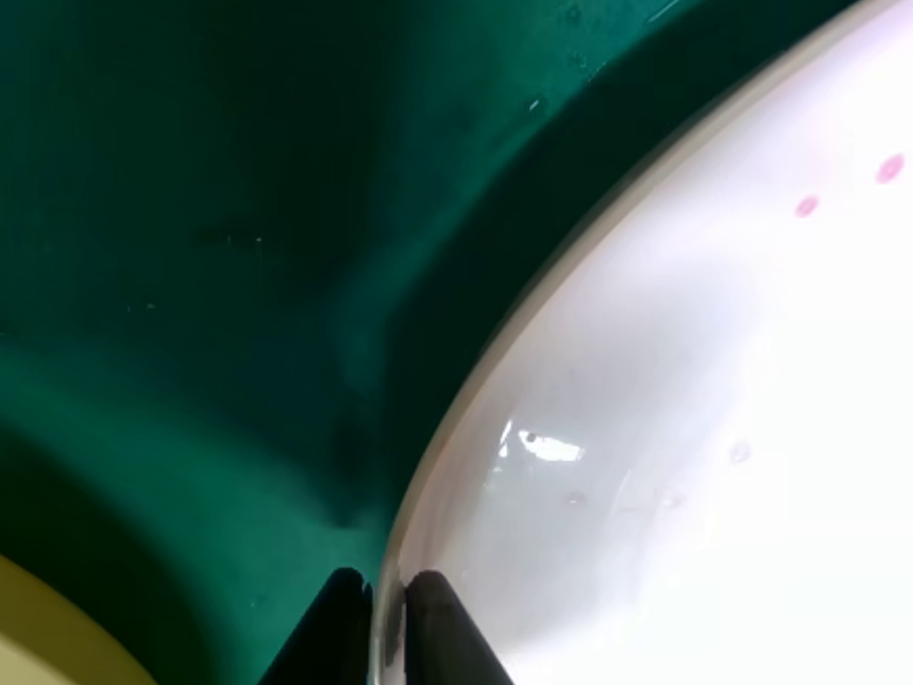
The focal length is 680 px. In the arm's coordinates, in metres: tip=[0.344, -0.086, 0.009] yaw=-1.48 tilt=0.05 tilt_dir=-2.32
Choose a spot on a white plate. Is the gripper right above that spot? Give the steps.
White plate: pixel (763, 403)
Where the gripper would land: (381, 562)
Offset right in the picture ≈ 0.054 m
Offset up in the picture ≈ 0.026 m
Picture right, in the arm's axes = (cos(yaw), sin(yaw)) = (cos(-1.48), sin(-1.48)) = (0.091, -0.996)
Picture up, in the arm's axes = (-sin(yaw), cos(yaw)) = (0.996, 0.091)
Move = offset right · picture right + offset up · picture up = 0.054 · (0.091, -0.996) + 0.026 · (0.996, 0.091) = (0.031, -0.051) m
New position = tip + move = (0.344, -0.086) + (0.031, -0.051) = (0.375, -0.137) m
Length of the move = √(0.031² + (-0.051)²) = 0.060 m
Lined up (within 0.02 m)? 0.060 ≥ 0.02, so no
